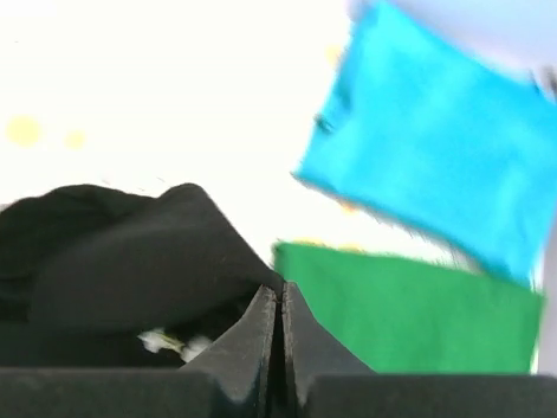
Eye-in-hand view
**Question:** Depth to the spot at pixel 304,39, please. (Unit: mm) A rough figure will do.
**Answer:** 460 mm

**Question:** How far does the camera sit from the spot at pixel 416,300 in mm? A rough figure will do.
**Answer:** 411 mm

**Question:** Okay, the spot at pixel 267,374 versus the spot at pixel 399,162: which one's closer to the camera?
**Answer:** the spot at pixel 267,374

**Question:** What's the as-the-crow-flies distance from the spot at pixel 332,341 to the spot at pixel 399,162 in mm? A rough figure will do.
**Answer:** 346 mm

